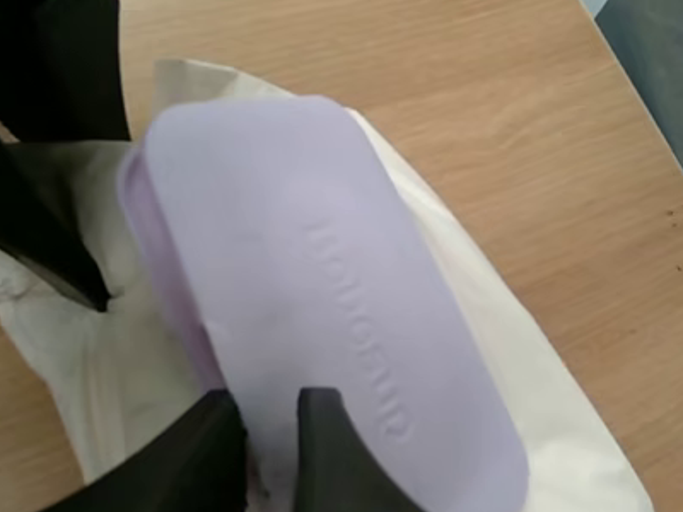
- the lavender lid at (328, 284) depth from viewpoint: 5.7 inches
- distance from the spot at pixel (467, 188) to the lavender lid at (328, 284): 5.1 inches
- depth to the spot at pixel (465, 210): 10.0 inches
